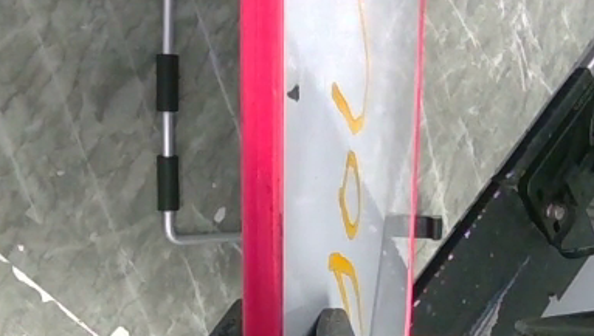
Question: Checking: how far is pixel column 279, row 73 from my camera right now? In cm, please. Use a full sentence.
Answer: Pixel column 279, row 73 sits 10.2 cm from the camera.

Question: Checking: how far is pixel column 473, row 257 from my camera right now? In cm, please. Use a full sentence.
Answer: Pixel column 473, row 257 sits 45.4 cm from the camera.

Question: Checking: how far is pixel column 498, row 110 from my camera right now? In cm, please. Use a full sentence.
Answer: Pixel column 498, row 110 sits 46.2 cm from the camera.

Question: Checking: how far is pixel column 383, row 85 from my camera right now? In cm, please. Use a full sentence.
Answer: Pixel column 383, row 85 sits 22.2 cm from the camera.

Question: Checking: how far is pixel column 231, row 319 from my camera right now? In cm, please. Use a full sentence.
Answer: Pixel column 231, row 319 sits 12.9 cm from the camera.

